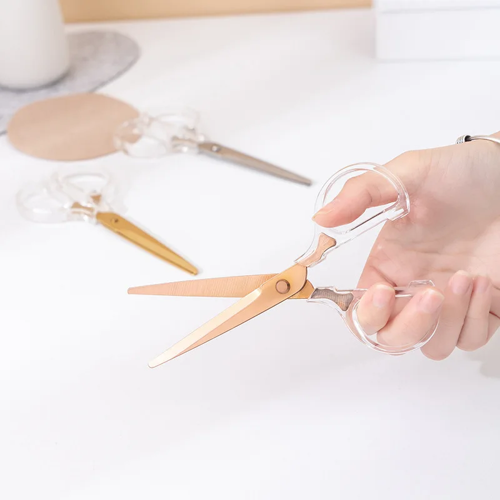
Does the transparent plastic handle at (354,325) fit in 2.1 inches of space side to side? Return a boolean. true
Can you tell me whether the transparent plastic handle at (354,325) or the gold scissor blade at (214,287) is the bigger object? The gold scissor blade comes out bigger.
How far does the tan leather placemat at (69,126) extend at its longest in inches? close to 3.9 inches
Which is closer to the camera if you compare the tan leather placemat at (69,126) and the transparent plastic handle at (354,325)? the transparent plastic handle
